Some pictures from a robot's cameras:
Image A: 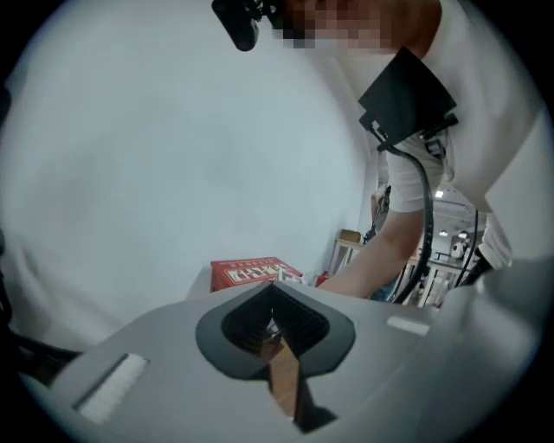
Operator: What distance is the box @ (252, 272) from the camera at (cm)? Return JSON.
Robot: {"answer_cm": 41.5}
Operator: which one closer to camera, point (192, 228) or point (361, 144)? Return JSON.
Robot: {"answer": "point (192, 228)"}
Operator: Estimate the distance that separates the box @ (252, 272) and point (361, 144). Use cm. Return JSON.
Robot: {"answer_cm": 245.9}
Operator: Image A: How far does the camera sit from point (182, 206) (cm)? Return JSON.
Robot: {"answer_cm": 36.1}
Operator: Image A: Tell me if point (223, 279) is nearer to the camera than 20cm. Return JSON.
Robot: {"answer": false}
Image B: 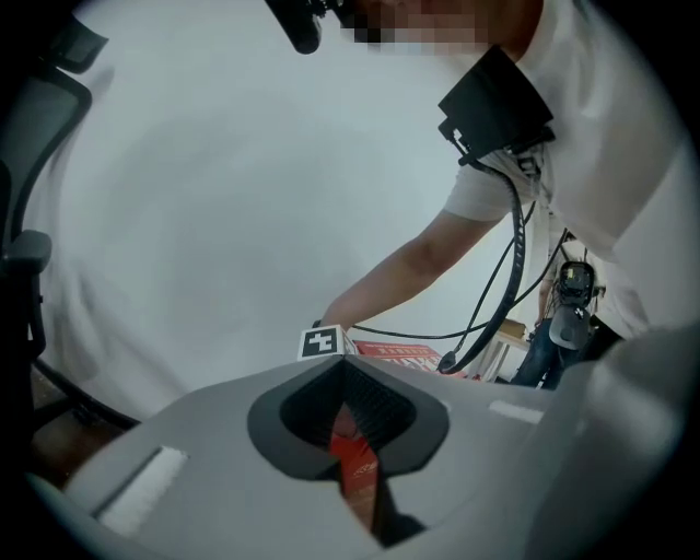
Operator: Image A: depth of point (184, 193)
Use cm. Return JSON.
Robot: {"answer_cm": 36.1}
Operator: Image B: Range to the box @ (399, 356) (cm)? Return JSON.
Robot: {"answer_cm": 35.6}
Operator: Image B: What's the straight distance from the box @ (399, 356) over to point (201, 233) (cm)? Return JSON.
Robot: {"answer_cm": 48.9}
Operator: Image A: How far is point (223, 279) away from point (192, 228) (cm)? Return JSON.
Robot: {"answer_cm": 19.9}
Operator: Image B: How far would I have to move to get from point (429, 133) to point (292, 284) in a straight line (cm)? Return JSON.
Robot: {"answer_cm": 66.6}
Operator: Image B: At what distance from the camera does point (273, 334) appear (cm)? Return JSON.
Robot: {"answer_cm": 33.7}
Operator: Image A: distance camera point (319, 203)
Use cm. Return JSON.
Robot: {"answer_cm": 95.9}
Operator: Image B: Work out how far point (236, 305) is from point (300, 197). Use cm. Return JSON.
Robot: {"answer_cm": 26.1}
